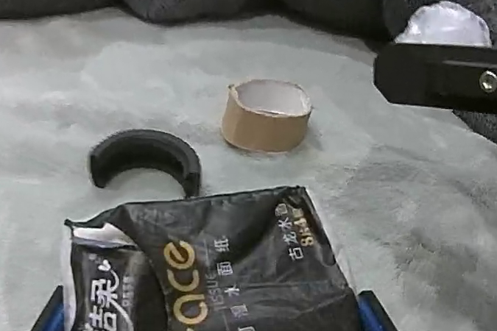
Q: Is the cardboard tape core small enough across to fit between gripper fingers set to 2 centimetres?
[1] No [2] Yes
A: 1
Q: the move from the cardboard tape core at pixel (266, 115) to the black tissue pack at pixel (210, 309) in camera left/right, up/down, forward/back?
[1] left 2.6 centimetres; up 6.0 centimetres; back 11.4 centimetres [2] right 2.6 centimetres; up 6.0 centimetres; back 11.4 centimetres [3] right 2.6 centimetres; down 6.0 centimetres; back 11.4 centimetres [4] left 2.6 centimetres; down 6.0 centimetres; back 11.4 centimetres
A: 4
